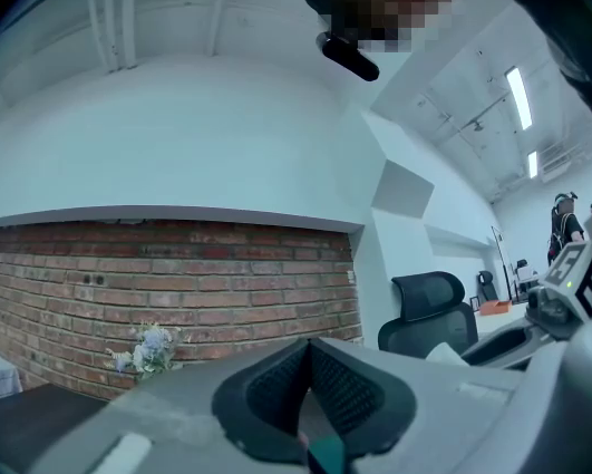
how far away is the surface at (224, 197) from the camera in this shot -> 512 mm
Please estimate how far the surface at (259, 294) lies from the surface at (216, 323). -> 174 mm
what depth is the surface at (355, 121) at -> 766 mm
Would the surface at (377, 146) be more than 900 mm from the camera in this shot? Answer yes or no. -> No
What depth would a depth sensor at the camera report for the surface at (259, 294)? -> 564 mm
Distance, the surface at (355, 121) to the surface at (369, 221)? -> 551 mm
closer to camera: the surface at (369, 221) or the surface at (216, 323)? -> The surface at (216, 323)
